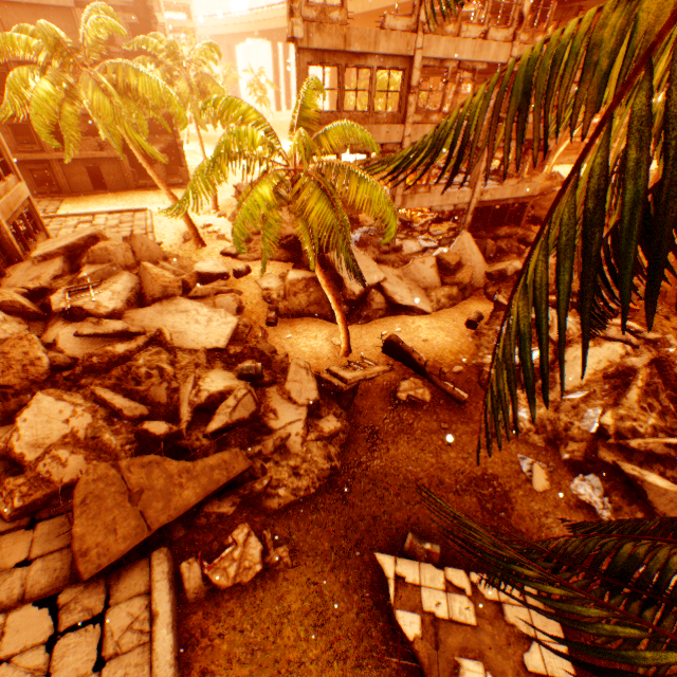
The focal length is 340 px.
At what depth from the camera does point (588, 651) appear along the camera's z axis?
1.49m

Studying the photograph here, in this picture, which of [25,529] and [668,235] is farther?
[25,529]

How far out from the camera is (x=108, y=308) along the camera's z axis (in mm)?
12344

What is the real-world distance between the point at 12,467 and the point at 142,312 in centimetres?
627

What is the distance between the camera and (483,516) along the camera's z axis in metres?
9.05

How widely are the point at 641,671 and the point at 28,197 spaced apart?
1031 inches

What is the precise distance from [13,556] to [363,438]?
350 inches

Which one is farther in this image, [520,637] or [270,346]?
[270,346]

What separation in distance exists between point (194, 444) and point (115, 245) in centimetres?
982

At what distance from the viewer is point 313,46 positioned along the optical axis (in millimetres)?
11984

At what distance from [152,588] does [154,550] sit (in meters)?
0.75

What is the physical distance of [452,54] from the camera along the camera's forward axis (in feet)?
46.0

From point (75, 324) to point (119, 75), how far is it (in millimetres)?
12528

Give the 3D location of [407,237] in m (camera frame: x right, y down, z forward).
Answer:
(4.24, -6.18, 20.72)

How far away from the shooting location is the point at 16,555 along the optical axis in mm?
7434

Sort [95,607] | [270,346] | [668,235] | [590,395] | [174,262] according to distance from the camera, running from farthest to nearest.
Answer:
[174,262] → [270,346] → [590,395] → [95,607] → [668,235]

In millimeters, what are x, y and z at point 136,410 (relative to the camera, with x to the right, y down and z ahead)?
(-5804, 2087, 9750)

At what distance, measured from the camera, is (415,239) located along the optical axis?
20656 millimetres

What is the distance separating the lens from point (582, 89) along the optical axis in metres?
2.30

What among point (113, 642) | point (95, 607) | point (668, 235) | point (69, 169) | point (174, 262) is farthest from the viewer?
point (69, 169)

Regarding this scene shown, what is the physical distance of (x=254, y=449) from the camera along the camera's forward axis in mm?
9797

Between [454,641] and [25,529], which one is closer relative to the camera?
[454,641]

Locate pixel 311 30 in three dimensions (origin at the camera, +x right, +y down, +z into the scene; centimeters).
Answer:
(-93, -1067, 1171)
